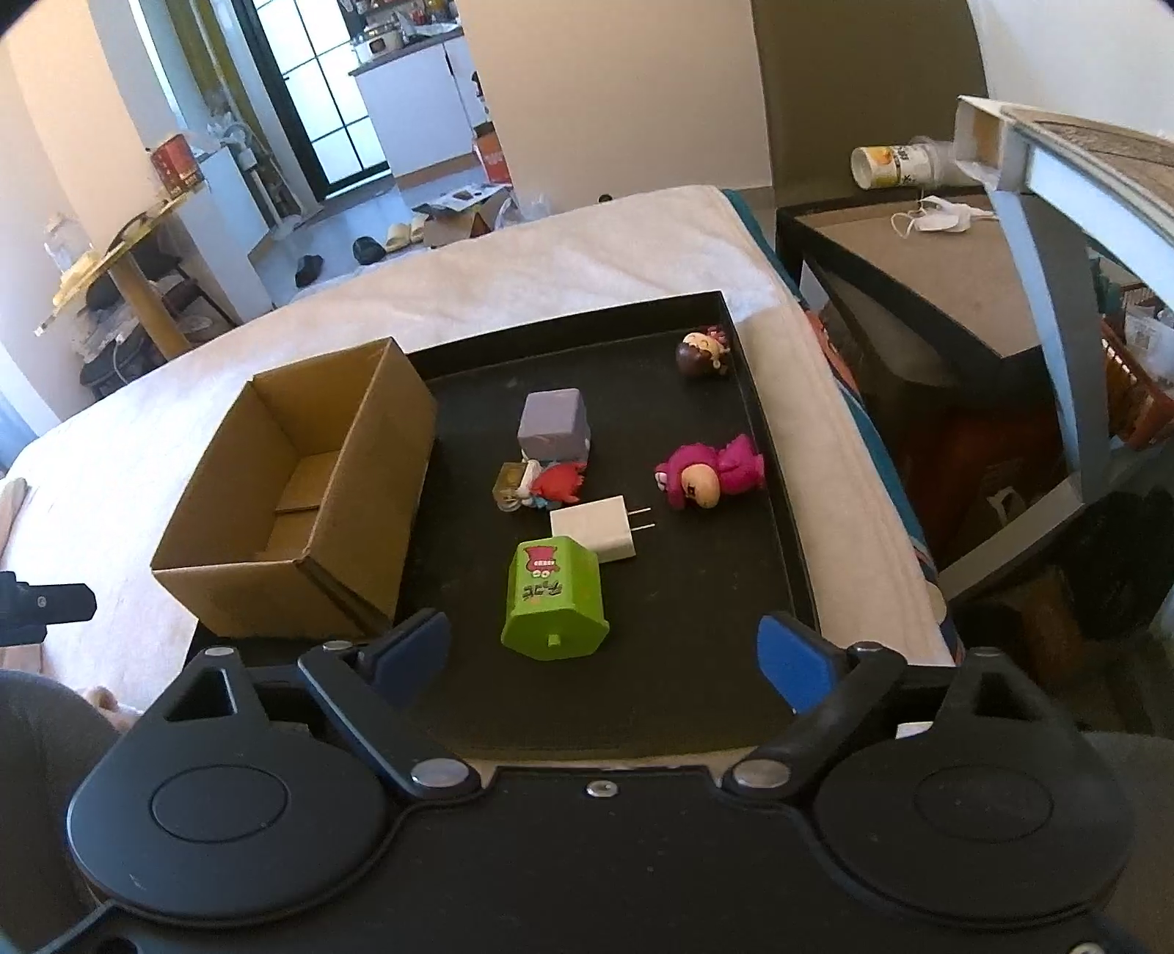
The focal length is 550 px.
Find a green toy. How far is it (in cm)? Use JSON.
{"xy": [552, 601], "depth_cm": 26.2}
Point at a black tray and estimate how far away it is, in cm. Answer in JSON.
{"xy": [674, 680], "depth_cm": 27.2}
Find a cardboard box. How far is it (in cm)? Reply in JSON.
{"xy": [287, 534], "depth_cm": 38.9}
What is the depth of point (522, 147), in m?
1.400
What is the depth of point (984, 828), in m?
0.039
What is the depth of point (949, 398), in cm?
39.8
